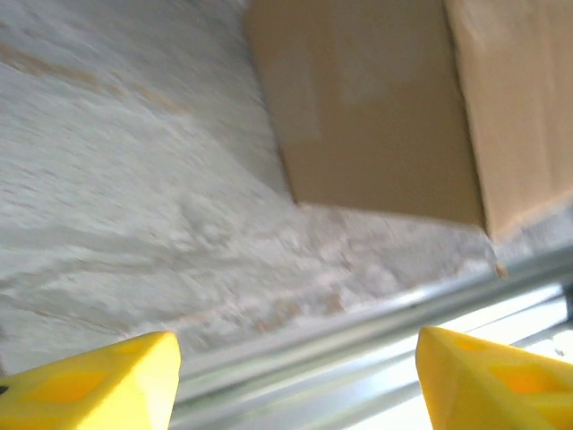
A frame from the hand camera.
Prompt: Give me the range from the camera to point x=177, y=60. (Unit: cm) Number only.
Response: 22.1

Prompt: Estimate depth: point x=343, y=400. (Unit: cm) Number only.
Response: 28.5

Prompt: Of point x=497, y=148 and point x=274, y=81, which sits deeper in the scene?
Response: point x=274, y=81

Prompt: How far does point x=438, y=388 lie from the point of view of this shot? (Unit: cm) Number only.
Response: 8.0

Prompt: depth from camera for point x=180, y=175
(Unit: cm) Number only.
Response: 22.8

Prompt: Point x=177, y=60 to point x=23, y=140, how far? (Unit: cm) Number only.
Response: 10.1

